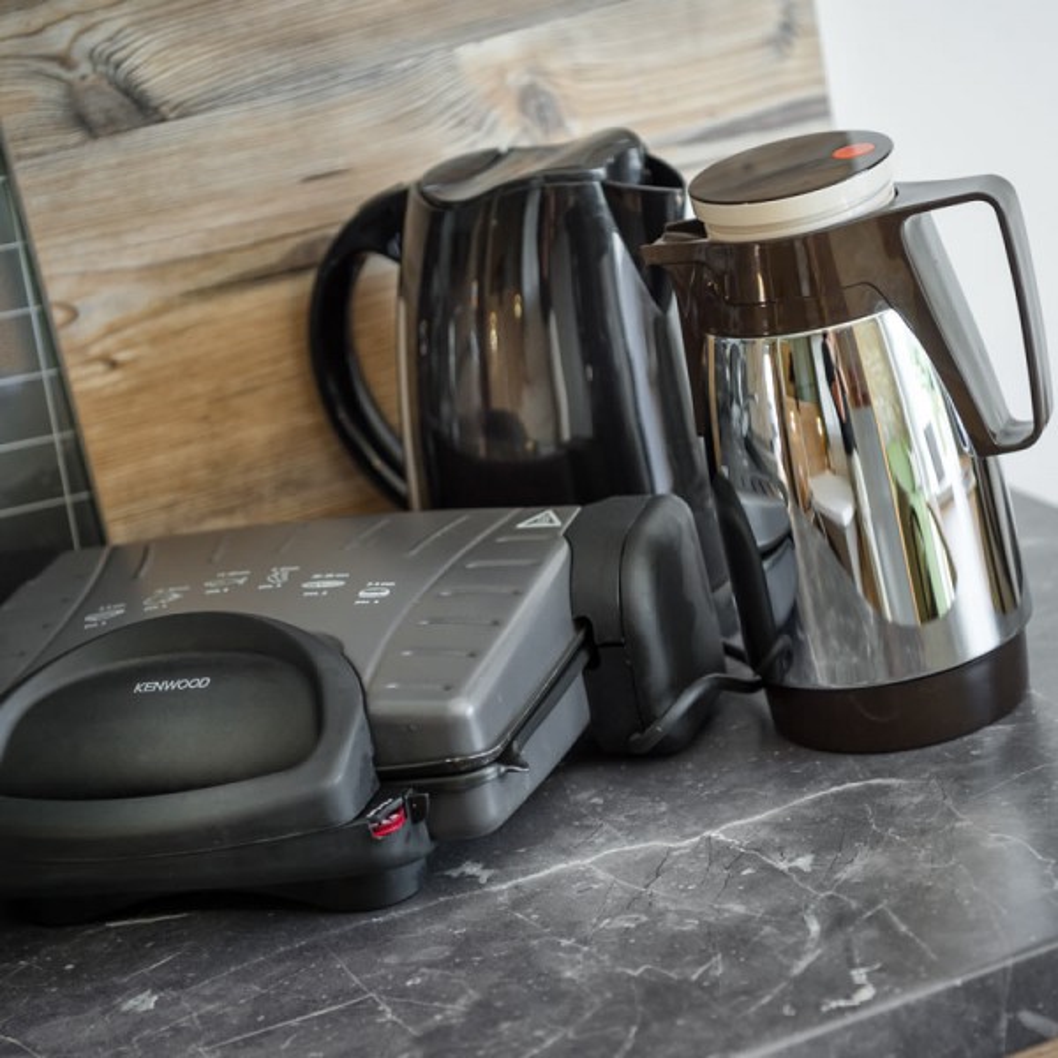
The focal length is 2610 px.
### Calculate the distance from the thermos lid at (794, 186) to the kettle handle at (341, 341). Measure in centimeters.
Looks like 37.0 cm.

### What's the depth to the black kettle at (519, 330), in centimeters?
Roughly 122.4 cm from the viewpoint.

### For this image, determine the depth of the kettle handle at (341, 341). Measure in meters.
It's roughly 1.366 m from the lens.

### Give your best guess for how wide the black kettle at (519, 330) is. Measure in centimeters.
It's about 17.9 cm across.

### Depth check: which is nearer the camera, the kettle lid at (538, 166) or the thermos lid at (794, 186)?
Pretty sure it's the thermos lid.

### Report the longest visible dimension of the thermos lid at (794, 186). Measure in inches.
It comes to about 3.2 in.

